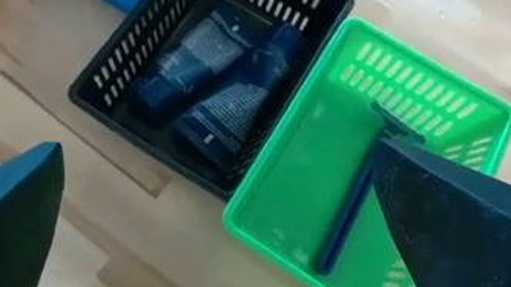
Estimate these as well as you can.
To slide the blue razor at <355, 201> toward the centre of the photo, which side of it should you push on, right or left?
right
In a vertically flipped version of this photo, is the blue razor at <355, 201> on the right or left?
right
